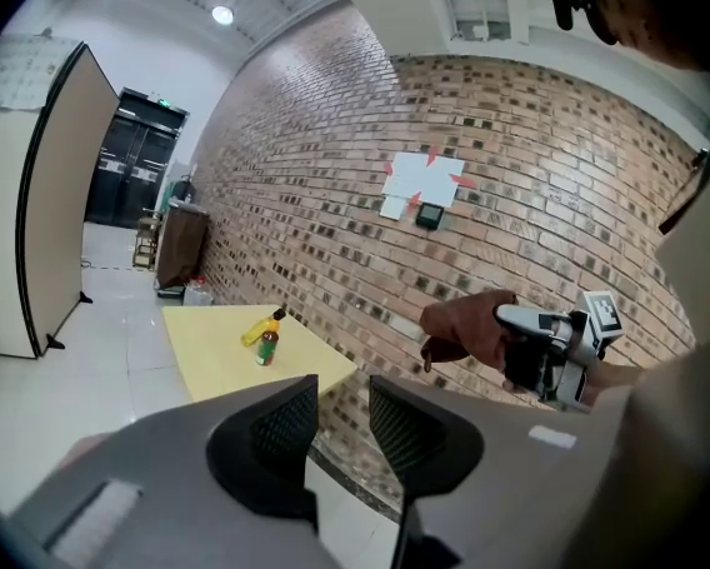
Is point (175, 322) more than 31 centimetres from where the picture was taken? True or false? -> True
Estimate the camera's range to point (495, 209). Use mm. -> About 557 millimetres
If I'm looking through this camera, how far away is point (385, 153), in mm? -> About 768 millimetres
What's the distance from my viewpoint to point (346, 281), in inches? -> About 33.0 inches
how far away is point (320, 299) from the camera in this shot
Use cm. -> About 90.6 centimetres
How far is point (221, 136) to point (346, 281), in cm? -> About 326.4 centimetres
